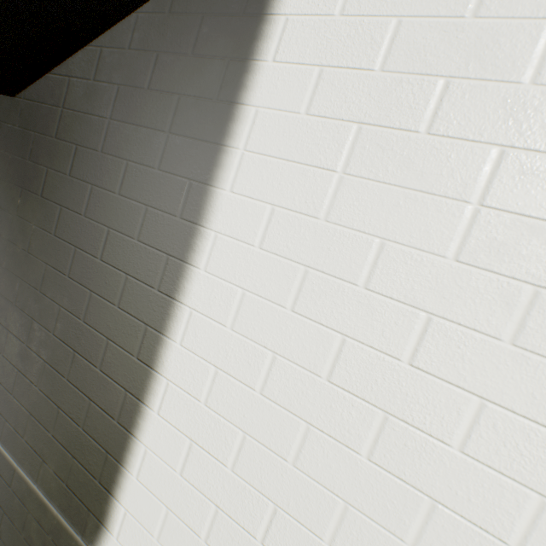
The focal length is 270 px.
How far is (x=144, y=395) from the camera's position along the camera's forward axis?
1225 mm

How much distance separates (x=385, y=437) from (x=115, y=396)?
46.6 inches

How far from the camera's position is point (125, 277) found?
4.21ft

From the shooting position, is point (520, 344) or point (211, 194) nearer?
point (520, 344)

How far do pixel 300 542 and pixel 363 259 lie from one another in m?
0.99

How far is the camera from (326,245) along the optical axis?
0.93 m

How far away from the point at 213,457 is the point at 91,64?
6.45 ft

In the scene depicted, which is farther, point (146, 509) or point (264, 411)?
point (146, 509)

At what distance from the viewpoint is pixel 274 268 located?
100 cm

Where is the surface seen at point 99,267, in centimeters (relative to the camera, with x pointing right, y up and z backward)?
(-86, 3, -135)

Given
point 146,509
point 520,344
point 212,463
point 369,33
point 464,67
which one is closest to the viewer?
point 520,344

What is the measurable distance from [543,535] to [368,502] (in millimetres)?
429

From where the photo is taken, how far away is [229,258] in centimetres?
107

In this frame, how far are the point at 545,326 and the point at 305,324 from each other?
2.10 feet

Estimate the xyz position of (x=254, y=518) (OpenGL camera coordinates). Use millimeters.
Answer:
(-68, -905, -1007)

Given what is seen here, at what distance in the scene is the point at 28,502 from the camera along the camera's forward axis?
1536mm

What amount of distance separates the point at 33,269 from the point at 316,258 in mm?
1642

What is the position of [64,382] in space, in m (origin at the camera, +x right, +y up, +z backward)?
(-1.10, -0.58, -1.44)

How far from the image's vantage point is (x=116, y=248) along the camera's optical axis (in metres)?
1.31

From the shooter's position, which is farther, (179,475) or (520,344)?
(179,475)

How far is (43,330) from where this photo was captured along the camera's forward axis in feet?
4.97

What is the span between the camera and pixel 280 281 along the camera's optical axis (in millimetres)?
989

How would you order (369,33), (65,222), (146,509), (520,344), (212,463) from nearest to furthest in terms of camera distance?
1. (520,344)
2. (369,33)
3. (212,463)
4. (146,509)
5. (65,222)
